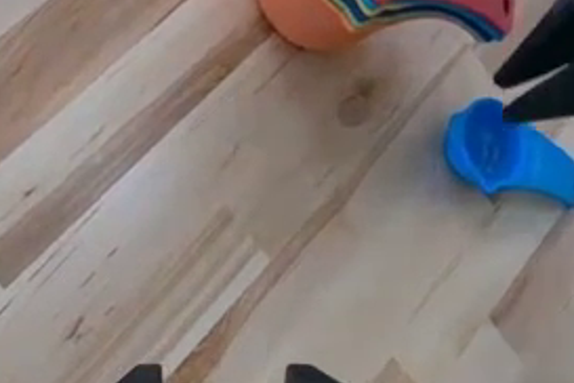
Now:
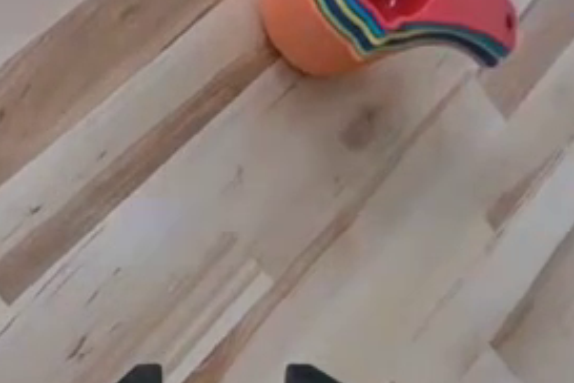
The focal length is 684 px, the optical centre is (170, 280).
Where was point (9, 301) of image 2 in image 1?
[5, 284]
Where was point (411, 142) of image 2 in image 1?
[407, 116]
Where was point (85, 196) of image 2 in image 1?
[79, 177]
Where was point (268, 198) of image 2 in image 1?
[264, 176]
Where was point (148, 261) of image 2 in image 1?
[144, 242]
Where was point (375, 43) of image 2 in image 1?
[369, 14]
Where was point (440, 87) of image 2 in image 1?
[436, 60]
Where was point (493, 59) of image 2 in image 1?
[489, 36]
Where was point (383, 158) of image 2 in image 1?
[380, 133]
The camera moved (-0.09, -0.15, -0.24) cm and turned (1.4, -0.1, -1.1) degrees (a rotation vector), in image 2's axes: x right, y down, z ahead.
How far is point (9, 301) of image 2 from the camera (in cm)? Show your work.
Same point in image 1: (5, 284)
Lens distortion: small
Corrected for the turn = (5, 284) rotated by (-1.4, 0.1, 1.1) degrees = (6, 298)
Parallax in x = 6 − 9 = -3 px, too small to triangulate
Estimated depth ≈ 32.0 cm
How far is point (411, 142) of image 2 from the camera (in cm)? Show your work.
Same point in image 1: (407, 116)
Lens distortion: small
Corrected for the turn = (407, 116) rotated by (-1.4, 0.1, 1.1) degrees = (410, 138)
Parallax in y = 138 − 142 = -4 px, too small to triangulate
Estimated depth ≈ 42.1 cm
